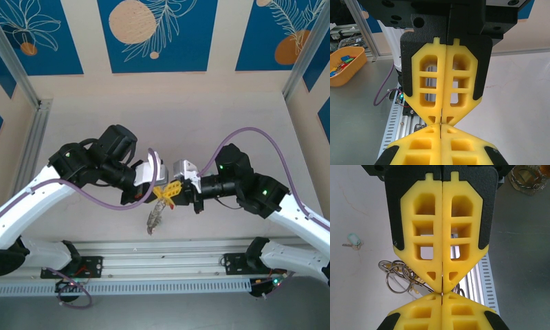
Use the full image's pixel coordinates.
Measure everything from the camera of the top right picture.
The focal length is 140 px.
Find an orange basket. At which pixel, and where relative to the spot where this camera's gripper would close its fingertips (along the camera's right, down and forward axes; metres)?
(354, 67), offset (-0.402, -0.106, 0.537)

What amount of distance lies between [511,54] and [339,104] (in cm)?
84.0

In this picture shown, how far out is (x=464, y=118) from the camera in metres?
0.440

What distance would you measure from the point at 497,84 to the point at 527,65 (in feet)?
0.629

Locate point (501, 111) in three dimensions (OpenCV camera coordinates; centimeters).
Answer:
(20.8, 9.7, 44.5)

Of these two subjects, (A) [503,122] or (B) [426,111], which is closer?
(B) [426,111]

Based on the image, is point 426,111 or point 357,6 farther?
point 357,6

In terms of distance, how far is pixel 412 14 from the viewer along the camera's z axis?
7.4 centimetres

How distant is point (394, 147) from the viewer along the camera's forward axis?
2.48 inches

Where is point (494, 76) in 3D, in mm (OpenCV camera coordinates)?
(232, -27, 567)

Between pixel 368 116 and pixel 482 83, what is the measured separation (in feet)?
1.628

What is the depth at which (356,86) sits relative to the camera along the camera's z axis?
1.940 ft

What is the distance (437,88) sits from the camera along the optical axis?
0.275 ft

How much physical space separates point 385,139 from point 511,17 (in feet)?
1.463

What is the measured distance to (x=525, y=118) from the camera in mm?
422

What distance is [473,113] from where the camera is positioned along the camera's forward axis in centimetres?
45.0

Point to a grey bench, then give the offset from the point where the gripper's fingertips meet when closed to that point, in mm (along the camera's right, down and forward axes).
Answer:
[357, 113], offset (-300, 80, 395)

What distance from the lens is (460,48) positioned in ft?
0.252

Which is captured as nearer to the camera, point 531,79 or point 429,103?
point 429,103
